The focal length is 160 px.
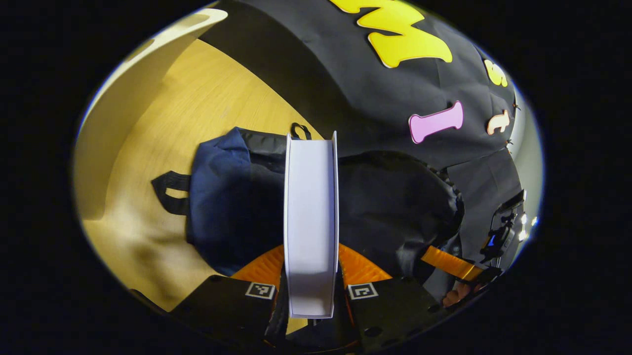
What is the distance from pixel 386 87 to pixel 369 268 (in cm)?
46.7

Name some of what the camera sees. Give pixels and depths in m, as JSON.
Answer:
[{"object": "white book", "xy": [311, 217], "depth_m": 0.101}, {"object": "wooden counter", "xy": [197, 99], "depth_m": 0.191}, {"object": "blue bag", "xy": [222, 197], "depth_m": 0.197}]

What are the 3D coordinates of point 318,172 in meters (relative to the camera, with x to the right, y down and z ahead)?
(0.002, -0.006, 0.109)

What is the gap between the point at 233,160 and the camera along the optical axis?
21.8cm

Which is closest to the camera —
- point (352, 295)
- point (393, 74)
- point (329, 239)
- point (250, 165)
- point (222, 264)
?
point (352, 295)

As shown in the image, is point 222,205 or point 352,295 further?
point 222,205

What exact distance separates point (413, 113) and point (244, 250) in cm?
59.7

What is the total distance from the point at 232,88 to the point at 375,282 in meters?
0.428

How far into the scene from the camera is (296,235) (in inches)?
3.85

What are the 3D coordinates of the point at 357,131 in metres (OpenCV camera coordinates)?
(0.159, -0.210, 0.557)

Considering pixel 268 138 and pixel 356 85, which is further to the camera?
pixel 356 85

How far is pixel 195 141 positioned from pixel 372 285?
28.4cm

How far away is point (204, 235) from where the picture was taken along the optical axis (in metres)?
0.163

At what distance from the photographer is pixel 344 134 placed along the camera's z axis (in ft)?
1.932

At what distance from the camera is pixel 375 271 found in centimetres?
8.1

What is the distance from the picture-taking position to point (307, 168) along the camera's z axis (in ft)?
0.361

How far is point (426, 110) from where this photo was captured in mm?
369

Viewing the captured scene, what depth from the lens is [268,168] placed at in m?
0.268
